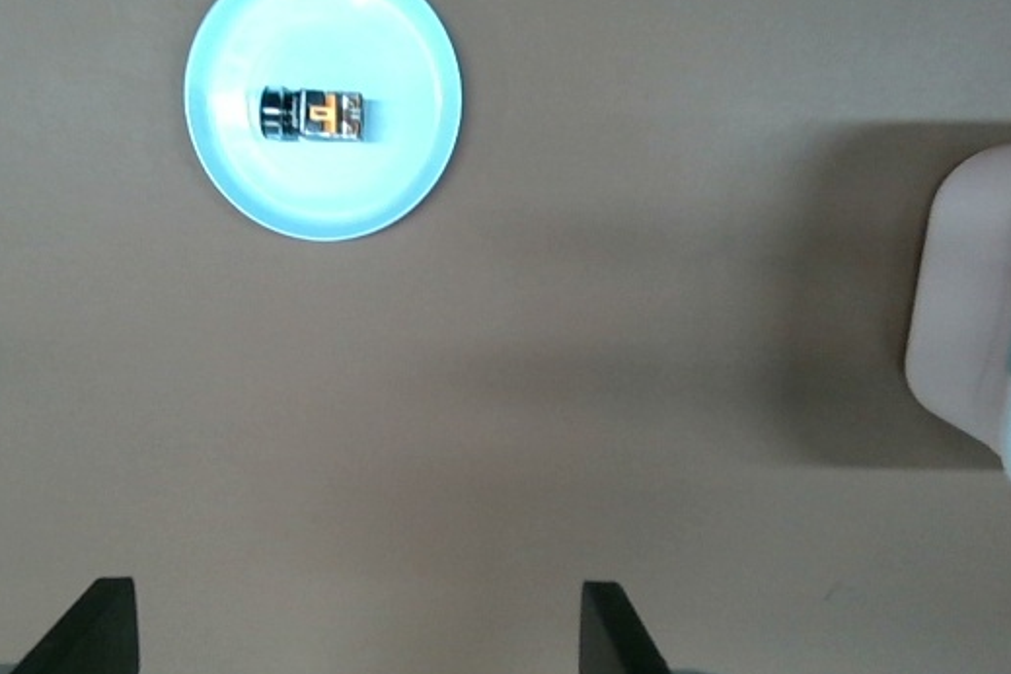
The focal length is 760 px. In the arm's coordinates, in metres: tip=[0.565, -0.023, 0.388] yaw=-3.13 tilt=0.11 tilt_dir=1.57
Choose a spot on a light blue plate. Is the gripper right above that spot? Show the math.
Light blue plate: at (336, 22)
Where the gripper would land: (391, 314)
Offset right in the image ≈ -0.033 m
Offset up in the image ≈ 0.200 m
Image right, in the arm's axes = (cos(yaw), sin(yaw)) = (cos(-3.13), sin(-3.13)) = (-1.000, -0.012)
Image up, in the arm's axes = (-sin(yaw), cos(yaw)) = (0.012, -1.000)
Move = offset right * image right + offset up * image up = -0.033 * (-1.000, -0.012) + 0.200 * (0.012, -1.000) = (0.035, -0.200) m
Goal = tip + move = (0.565, -0.023) + (0.035, -0.200) = (0.600, -0.223) m
Length of the move = sqrt(0.035^2 + (-0.200)^2) = 0.203 m
Lined up (within 0.02 m)? 0.203 >= 0.02, so no
